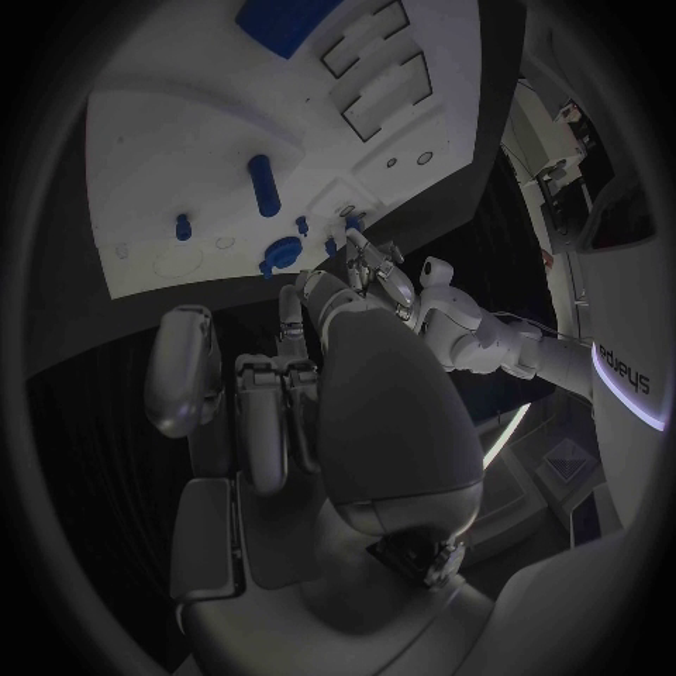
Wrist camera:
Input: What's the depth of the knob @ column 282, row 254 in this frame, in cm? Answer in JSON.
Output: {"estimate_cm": 27.3}
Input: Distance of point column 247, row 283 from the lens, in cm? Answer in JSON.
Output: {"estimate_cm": 35.1}
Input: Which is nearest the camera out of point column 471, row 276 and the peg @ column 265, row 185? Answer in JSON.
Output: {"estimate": "peg @ column 265, row 185"}
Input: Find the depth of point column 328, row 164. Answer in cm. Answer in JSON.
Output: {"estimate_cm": 16.2}
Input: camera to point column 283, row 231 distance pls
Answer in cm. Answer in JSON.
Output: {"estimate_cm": 24.5}
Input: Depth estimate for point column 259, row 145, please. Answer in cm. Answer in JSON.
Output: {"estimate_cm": 10.3}
